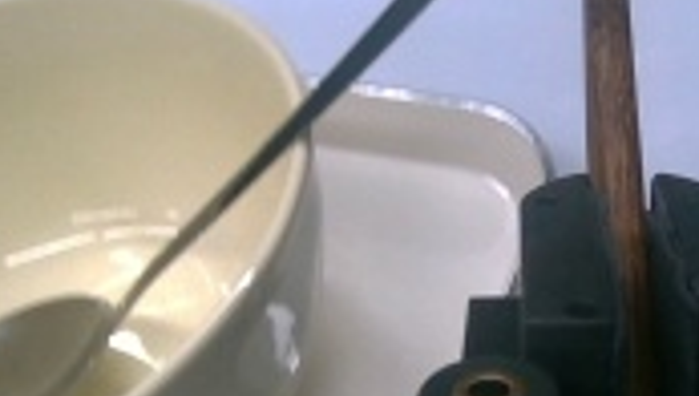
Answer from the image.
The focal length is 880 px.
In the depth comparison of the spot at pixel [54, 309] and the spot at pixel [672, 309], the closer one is the spot at pixel [672, 309].
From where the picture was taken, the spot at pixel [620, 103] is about 11.1 cm away.
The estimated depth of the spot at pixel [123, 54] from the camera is 20.0 cm.
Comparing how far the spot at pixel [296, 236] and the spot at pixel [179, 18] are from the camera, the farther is the spot at pixel [179, 18].
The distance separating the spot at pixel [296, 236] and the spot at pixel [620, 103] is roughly 5.7 cm.
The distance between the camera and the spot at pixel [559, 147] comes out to 22.9 cm.
